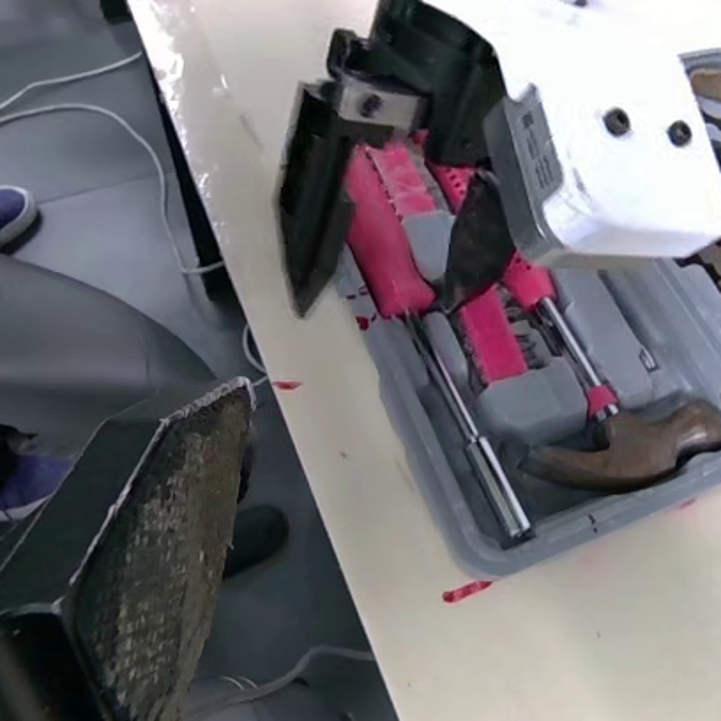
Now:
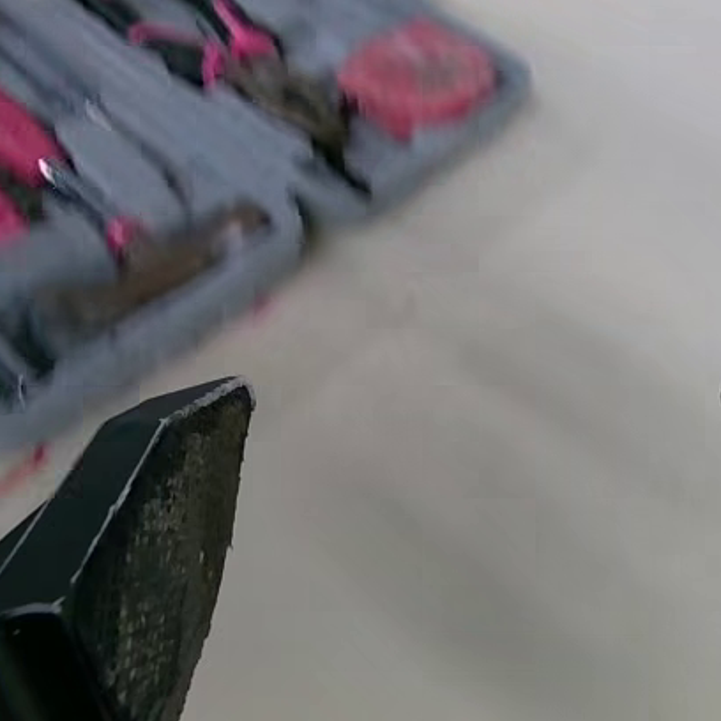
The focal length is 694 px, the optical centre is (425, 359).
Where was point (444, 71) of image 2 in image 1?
out of view
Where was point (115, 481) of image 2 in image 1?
on the gripper
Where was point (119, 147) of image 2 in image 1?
[604, 303]
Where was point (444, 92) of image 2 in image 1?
out of view
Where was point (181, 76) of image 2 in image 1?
hidden
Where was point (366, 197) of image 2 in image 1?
out of view
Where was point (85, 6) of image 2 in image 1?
hidden
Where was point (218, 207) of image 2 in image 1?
[679, 396]
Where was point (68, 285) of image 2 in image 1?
[552, 436]
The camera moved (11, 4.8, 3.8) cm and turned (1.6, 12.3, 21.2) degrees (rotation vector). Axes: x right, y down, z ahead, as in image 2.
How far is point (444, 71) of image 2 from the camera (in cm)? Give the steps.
In image 1: out of view, so can't triangulate
Estimated depth ≈ 27.7 cm
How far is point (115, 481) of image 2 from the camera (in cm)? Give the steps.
In image 1: it moves with the camera, so can't triangulate
Estimated depth ≈ 6.4 cm
